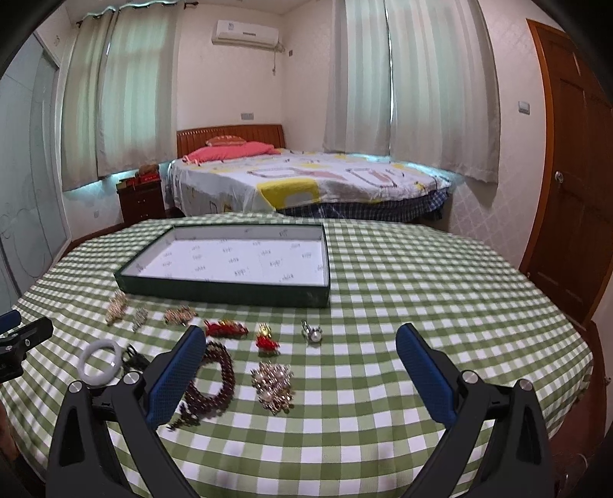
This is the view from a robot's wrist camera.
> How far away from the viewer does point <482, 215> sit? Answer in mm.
Depth: 1220 mm.
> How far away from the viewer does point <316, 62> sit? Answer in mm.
Depth: 1869 mm.
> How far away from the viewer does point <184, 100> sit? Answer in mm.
Depth: 1877 mm.
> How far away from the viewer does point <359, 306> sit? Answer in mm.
Depth: 285 mm.
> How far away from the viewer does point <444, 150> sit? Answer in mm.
Depth: 1223 mm.
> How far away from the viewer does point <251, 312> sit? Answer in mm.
Depth: 276 mm.
